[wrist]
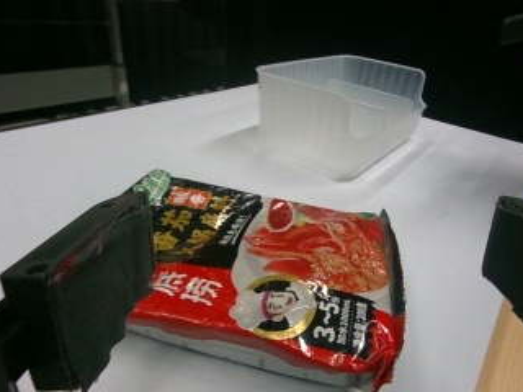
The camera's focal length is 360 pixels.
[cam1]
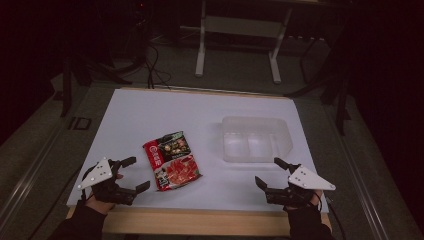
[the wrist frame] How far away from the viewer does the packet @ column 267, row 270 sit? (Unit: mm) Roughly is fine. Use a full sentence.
Measured from the camera, the packet @ column 267, row 270 is 197 millimeters away.
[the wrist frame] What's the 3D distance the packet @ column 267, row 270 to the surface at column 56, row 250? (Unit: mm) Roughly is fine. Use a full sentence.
Measured in 3D, the distance from the packet @ column 267, row 270 to the surface at column 56, row 250 is 141 millimeters.
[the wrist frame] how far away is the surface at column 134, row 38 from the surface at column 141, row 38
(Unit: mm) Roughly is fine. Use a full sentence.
The Euclidean distance from the surface at column 141, row 38 to the surface at column 134, row 38 measures 45 millimeters.
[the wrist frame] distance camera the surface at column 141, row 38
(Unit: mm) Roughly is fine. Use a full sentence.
The distance from the camera to the surface at column 141, row 38 is 2350 millimeters.
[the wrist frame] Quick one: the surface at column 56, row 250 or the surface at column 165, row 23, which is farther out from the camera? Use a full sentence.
Between the surface at column 165, row 23 and the surface at column 56, row 250, the greater distance from the camera belongs to the surface at column 165, row 23.
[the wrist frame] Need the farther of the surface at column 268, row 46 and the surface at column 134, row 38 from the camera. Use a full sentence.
Comparing how far the surface at column 268, row 46 and the surface at column 134, row 38 are from the camera, the farther is the surface at column 134, row 38.
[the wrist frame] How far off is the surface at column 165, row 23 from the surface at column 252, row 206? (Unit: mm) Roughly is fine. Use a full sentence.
A string stretched from the surface at column 252, row 206 to the surface at column 165, row 23 would measure 2474 millimeters.
